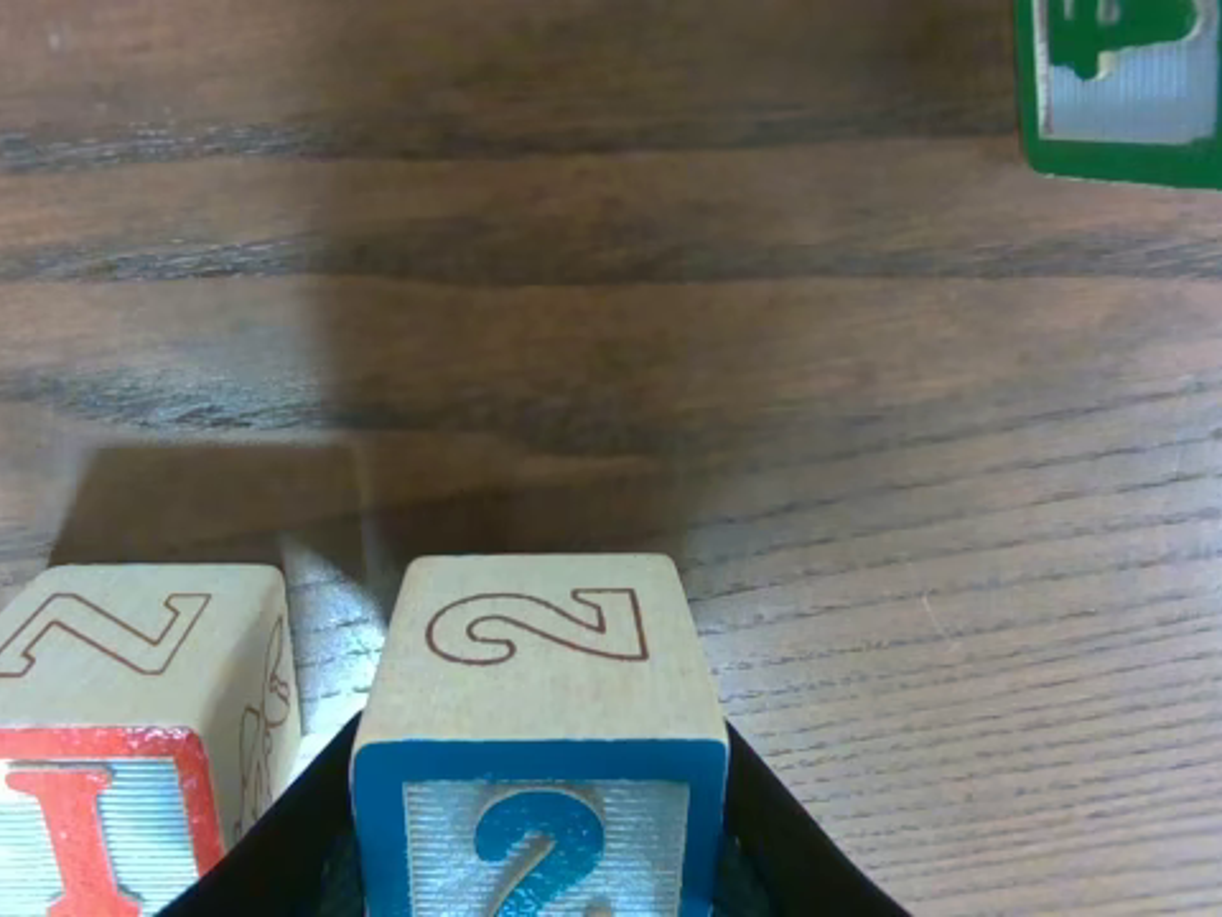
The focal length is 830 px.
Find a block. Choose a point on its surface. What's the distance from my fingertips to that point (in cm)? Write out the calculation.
Where the fingertips would meet: at (521, 752), depth ≈ 9.5 cm
Block: at (538, 765), depth ≈ 6.8 cm
Forward = object depth − fingertip depth = 6.8 − 9.5 = -2.7 cm
Right of the fingertips ≈ 0.2 cm
Down from the fingertips ≈ -0.8 cm
Total distance = √(forward² + right² + down²) = √((-2.7)² + 0.2² + (-0.8)²) = 2.8 cm
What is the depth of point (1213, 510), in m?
0.105
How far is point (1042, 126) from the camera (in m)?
0.083
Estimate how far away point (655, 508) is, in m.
0.102
